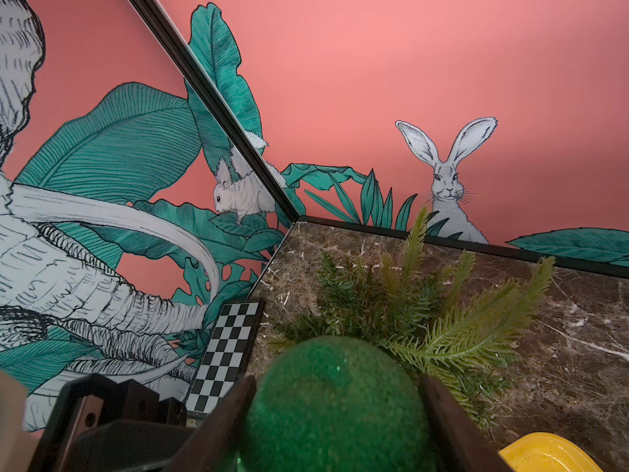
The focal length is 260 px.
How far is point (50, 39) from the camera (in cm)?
45.5
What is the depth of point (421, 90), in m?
0.433
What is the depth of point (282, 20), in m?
0.457
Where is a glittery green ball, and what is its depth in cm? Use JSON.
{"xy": [337, 412], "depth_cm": 6.7}
